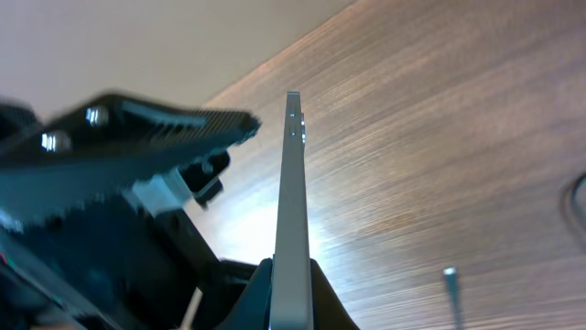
The camera sees point (142,65) at a depth of 546 millimetres.
Going straight from point (386,263) to point (480,63) covers 298 millimetres.
The distance from point (137,25) to point (142,65) is 89 millimetres.
Point (448,313) and point (223,82) sit about 563 millimetres from each other.
